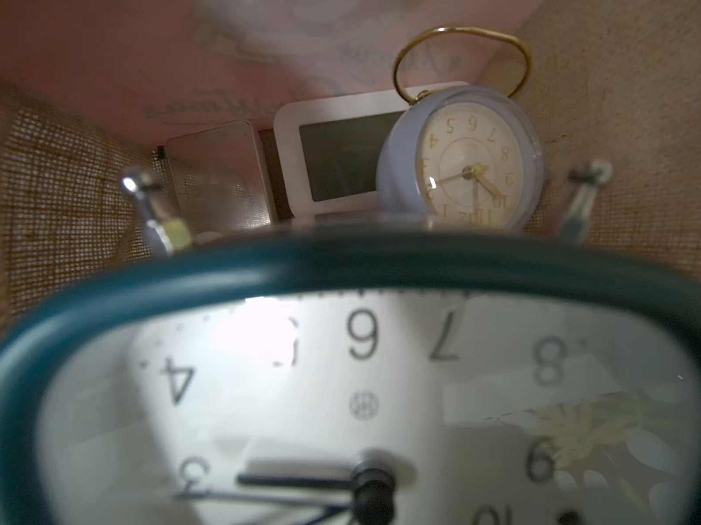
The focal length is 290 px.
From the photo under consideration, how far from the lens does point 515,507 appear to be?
0.06 meters

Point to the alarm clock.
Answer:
[352,386]

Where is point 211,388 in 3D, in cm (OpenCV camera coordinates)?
(-2.8, 2.3, 6.0)

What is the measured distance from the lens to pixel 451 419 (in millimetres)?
58

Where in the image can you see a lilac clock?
[462, 159]

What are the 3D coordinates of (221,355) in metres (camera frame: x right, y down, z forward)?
(-0.025, 0.017, 0.059)

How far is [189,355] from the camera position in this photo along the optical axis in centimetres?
5.9

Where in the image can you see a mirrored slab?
(215, 176)

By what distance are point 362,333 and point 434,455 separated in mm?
28

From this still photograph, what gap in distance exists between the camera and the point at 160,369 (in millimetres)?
61

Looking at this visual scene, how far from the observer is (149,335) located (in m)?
0.06

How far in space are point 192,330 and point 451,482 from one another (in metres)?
0.06

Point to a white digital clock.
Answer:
(334, 155)

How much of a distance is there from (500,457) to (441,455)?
12 millimetres

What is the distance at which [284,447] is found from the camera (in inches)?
2.35

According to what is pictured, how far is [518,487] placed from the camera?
0.194 feet

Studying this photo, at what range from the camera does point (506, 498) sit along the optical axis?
5.9cm
